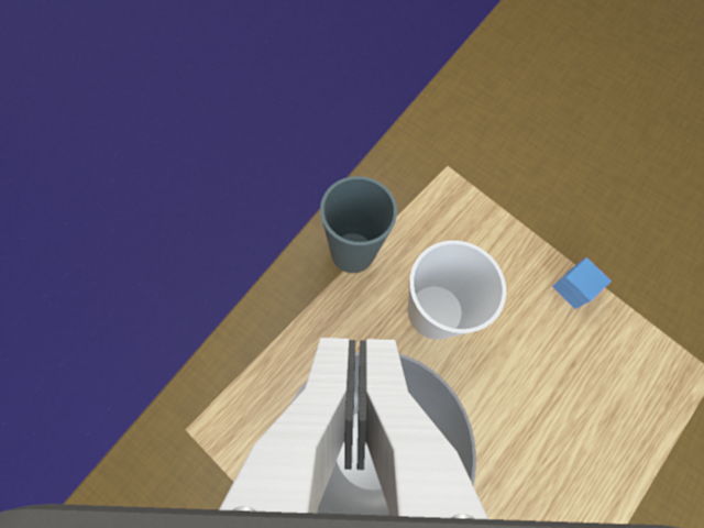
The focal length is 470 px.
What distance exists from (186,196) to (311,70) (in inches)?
24.56

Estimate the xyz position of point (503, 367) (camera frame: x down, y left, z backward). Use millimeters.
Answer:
(107, -156, -484)

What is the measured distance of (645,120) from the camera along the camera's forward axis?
60.8 cm

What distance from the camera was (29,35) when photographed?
5.318 ft

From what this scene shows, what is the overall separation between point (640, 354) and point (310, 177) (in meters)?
1.139

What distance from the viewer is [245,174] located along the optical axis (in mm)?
1474

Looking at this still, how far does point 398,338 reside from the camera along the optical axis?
0.489 m

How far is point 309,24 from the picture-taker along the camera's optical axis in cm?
170.5

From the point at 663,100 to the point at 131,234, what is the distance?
1.314 metres

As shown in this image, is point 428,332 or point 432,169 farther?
point 432,169

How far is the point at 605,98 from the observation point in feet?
2.025

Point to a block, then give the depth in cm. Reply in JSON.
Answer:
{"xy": [581, 284], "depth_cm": 48.4}

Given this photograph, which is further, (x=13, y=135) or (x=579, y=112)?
(x=13, y=135)

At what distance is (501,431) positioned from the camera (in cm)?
46.1

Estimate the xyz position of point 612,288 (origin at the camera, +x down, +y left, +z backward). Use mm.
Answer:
(28, -290, -522)

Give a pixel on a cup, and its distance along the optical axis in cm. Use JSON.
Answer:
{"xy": [454, 290], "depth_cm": 49.8}

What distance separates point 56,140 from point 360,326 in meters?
1.441

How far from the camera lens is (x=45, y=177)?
4.702 ft
